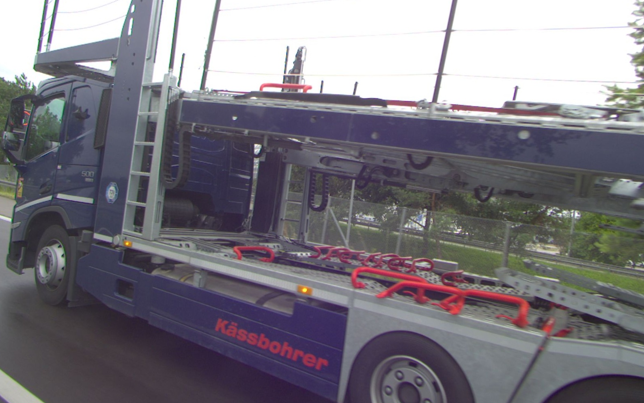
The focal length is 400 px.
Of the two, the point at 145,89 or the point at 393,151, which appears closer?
the point at 393,151

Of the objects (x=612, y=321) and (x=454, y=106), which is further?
(x=612, y=321)

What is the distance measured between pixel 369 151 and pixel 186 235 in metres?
2.49

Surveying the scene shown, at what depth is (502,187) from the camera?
438 centimetres

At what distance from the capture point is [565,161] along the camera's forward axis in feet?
6.51

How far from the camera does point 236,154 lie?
505 cm

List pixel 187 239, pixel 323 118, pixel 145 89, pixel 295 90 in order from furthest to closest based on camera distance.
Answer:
pixel 145 89 → pixel 187 239 → pixel 295 90 → pixel 323 118

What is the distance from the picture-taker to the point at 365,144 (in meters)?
2.75

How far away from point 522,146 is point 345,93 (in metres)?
1.19

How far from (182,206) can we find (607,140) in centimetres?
309

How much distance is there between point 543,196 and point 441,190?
1.07 metres

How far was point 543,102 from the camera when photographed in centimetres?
205

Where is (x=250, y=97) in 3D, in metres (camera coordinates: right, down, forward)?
(-0.56, -0.78, 3.16)

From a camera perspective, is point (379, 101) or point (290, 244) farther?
point (290, 244)

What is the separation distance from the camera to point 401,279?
13.9ft

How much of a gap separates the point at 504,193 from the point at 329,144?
2.49 m

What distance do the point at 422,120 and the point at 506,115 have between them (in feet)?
1.51

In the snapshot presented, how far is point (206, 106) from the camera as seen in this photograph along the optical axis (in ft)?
12.1

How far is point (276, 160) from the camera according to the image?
574cm

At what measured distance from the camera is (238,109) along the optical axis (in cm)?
321

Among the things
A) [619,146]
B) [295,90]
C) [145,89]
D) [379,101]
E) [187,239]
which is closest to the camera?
[619,146]

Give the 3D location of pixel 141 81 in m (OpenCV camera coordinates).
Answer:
(-2.40, -1.53, 5.42)

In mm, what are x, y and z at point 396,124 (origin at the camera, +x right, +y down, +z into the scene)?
(460, -455, 2458)
